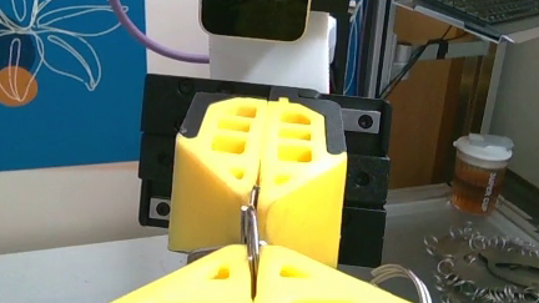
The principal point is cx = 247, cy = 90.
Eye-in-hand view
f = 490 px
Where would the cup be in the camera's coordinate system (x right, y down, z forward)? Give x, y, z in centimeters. [41.2, 11.1, 84.9]
